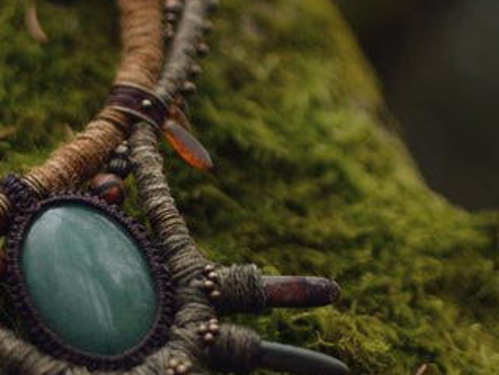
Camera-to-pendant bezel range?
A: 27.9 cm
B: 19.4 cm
B

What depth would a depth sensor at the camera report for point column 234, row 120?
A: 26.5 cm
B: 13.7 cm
A

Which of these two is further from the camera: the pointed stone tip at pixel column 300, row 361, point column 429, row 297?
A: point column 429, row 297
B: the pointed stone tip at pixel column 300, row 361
A

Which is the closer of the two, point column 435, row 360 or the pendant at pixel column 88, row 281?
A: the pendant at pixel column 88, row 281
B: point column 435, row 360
A

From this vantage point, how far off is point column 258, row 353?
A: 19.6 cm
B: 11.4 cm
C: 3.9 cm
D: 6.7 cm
A

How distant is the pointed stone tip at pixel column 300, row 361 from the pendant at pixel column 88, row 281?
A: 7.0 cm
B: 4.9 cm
B

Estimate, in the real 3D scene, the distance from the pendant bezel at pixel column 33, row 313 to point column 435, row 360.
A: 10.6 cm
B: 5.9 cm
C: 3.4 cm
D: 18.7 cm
A

